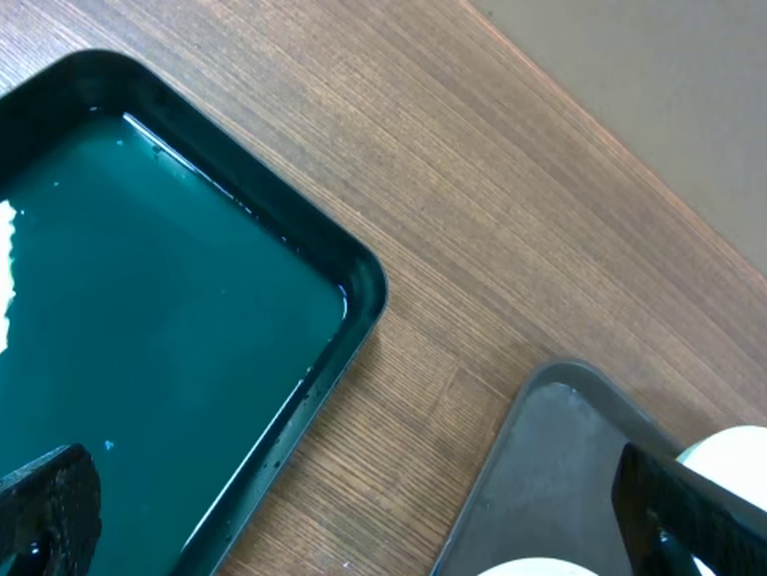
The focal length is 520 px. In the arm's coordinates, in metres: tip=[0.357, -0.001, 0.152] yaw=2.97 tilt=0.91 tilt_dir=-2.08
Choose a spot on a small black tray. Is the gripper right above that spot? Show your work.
Small black tray: pixel (536, 512)
Spot straight below the gripper: (217, 487)
Gap right in the image ~ 0.178 m
Gap up in the image ~ -0.011 m
Image right, in the arm's axes = (cos(yaw), sin(yaw)) = (cos(2.97), sin(2.97)) = (-0.985, 0.171)
Image up, in the arm's axes = (-sin(yaw), cos(yaw)) = (-0.171, -0.985)
Move = gap right * image right + gap up * image up = 0.178 * (-0.985, 0.171) + (-0.011) * (-0.171, -0.985) = (-0.173, 0.041) m
Target = tip + move = (0.357, -0.001) + (-0.173, 0.041) = (0.184, 0.040) m
Distance to move = sqrt((-0.173)**2 + 0.041**2) = 0.178 m
Lined up (within 0.02 m)? 0.178 >= 0.02, so no
